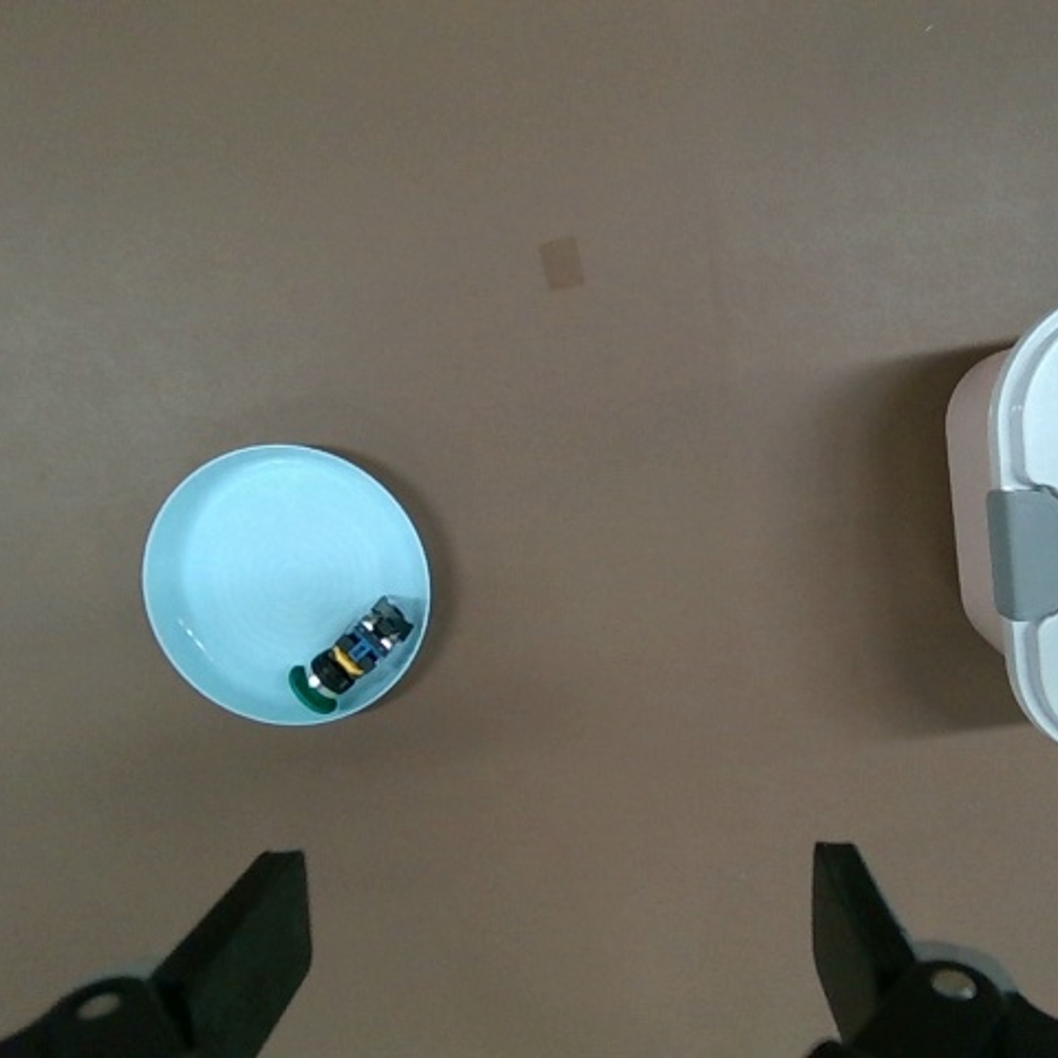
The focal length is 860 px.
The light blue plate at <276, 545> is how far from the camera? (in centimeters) 56.1
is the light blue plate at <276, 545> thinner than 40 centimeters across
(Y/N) Y
